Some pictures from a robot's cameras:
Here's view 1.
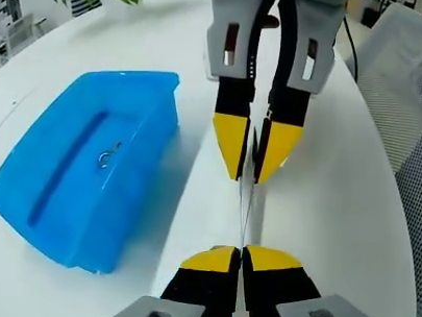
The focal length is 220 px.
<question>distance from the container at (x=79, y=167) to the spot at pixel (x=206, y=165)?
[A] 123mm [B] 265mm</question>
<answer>A</answer>
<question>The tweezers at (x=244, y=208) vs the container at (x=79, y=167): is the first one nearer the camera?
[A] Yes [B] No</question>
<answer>A</answer>
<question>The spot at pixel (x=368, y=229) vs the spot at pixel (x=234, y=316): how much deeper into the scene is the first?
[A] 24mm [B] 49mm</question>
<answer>A</answer>
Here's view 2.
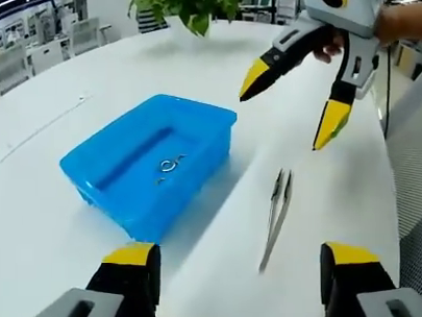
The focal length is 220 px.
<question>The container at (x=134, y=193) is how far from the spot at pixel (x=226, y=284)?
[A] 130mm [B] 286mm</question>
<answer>A</answer>
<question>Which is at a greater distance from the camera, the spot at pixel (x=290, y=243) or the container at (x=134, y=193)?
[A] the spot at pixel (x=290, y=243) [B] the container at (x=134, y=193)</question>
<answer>B</answer>
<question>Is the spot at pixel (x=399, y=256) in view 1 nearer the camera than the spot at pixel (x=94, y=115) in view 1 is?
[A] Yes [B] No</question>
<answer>A</answer>
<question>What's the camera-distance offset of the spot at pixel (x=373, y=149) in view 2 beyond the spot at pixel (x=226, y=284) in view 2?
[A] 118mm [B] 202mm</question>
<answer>A</answer>
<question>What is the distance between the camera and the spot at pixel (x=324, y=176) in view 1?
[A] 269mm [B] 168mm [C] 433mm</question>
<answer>B</answer>
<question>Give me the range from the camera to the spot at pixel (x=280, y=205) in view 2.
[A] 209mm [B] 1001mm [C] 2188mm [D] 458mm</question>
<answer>A</answer>
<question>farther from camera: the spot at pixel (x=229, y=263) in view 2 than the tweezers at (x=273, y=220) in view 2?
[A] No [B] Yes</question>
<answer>A</answer>
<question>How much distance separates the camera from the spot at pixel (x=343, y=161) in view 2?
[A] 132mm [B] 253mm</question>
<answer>B</answer>
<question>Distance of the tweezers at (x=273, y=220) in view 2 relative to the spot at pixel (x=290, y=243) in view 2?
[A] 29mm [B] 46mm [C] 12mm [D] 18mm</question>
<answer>A</answer>
